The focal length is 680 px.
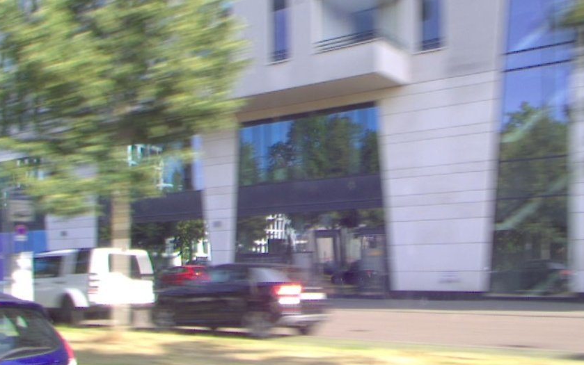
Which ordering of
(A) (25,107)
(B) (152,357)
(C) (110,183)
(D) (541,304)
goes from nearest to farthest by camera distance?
(B) (152,357) < (A) (25,107) < (C) (110,183) < (D) (541,304)

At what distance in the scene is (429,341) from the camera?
1315 cm

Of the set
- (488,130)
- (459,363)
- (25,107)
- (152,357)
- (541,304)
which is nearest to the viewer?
(459,363)

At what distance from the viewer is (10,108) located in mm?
12583

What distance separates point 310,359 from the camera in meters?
9.99

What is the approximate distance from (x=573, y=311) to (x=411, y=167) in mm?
7956

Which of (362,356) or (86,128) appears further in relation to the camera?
(86,128)

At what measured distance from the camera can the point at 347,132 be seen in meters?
25.8

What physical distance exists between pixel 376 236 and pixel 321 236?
2.27m

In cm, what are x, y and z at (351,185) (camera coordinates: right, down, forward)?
(225, 14, 2543)

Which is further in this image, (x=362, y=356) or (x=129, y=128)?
(x=129, y=128)

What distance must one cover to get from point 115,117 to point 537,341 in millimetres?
9030

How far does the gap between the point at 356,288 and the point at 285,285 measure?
12168mm

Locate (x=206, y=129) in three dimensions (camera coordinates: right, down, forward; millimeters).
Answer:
(-1599, -944, 13468)

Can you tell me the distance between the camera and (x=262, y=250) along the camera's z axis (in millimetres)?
31051

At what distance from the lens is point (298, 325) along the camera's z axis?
13.6 meters

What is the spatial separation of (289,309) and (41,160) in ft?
17.1

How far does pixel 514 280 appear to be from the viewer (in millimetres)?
24511

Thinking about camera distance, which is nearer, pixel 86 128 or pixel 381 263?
pixel 86 128

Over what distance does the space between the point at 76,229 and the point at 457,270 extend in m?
20.5

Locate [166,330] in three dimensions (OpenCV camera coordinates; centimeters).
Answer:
(-269, 308, 1474)

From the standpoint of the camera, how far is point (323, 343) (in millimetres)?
12506

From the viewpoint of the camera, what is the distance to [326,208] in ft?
85.6
